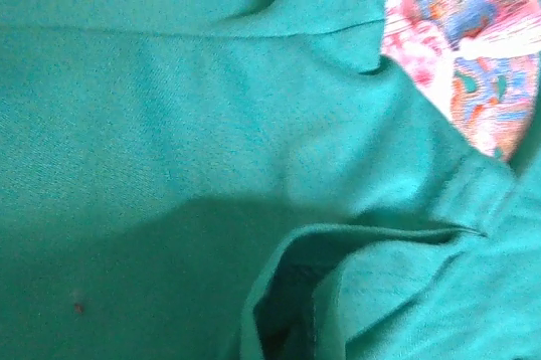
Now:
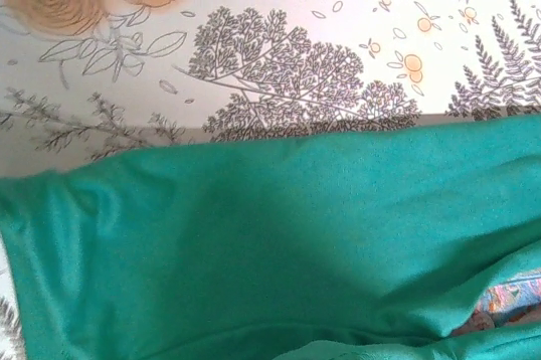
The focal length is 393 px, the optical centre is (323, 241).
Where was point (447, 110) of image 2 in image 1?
out of view
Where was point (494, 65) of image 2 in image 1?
out of view
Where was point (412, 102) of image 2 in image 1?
out of view
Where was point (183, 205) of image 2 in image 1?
out of view
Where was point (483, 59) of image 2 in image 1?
out of view
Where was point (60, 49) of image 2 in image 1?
out of view
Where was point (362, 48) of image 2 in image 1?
out of view
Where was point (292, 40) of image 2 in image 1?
out of view
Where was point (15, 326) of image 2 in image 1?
out of view
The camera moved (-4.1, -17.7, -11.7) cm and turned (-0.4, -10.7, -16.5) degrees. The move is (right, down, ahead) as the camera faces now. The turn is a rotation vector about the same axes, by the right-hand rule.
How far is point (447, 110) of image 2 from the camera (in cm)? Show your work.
Match in image 1: out of view, so can't triangulate
Estimated depth: about 23.4 cm
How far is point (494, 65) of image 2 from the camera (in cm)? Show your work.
Match in image 1: out of view, so can't triangulate
Estimated depth: about 24.3 cm
